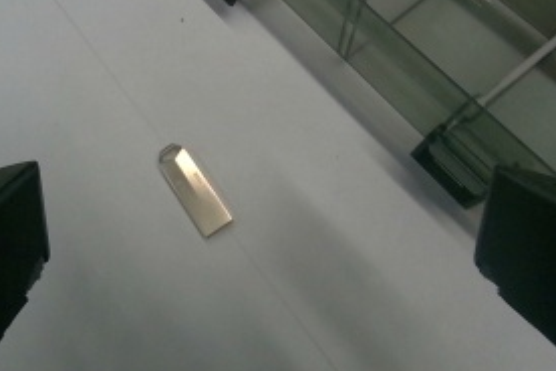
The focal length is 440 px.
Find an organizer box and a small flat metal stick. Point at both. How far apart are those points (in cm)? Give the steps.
Organizer box: at (438, 35), depth ≈ 17.4 cm
Small flat metal stick: at (196, 190), depth ≈ 16.9 cm
Difference in the image plane ≈ 11.4 cm
Depth difference = 17.4 - 16.9 = 0.5 cm
Distance = sqrt(difference in the image plane^2 + depth difference^2) = sqrt(11.4^2 + 0.5^2) = 11.4 cm
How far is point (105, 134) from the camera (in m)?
0.182
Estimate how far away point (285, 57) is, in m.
0.181
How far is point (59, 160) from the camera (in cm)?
18.1
